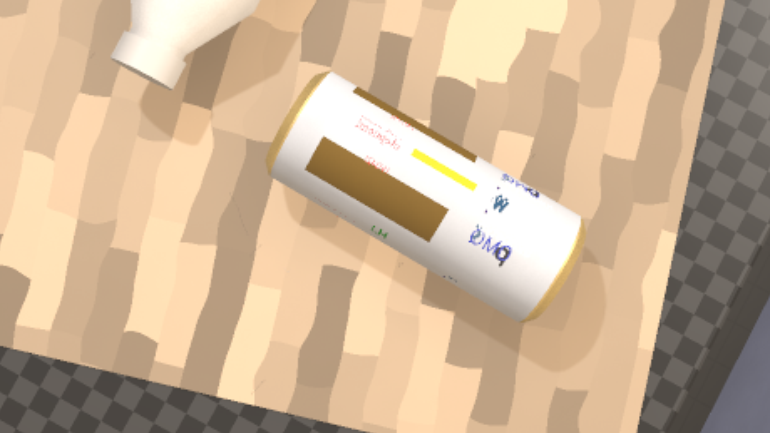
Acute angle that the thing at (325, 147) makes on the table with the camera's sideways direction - 30°
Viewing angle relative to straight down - 3°
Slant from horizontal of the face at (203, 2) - 45°
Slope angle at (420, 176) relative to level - 9°
